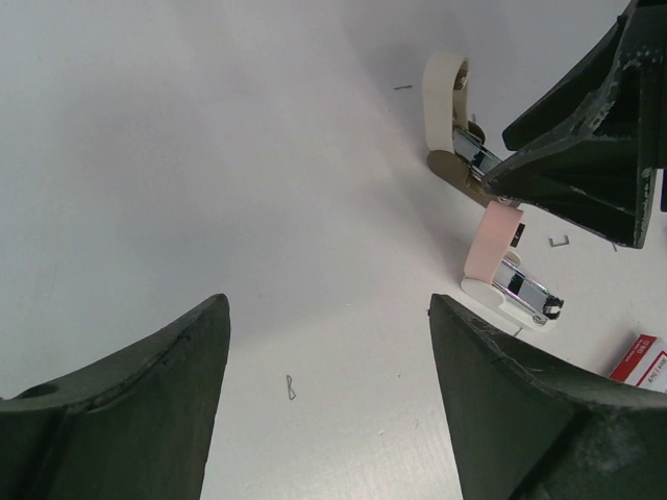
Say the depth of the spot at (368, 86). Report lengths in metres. 0.274 metres
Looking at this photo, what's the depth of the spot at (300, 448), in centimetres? 22.5 centimetres
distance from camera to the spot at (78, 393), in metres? 0.071 metres
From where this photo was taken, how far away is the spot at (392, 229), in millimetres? 260 millimetres
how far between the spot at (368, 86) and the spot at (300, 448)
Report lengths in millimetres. 209 millimetres
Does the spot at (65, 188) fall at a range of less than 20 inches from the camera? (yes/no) yes
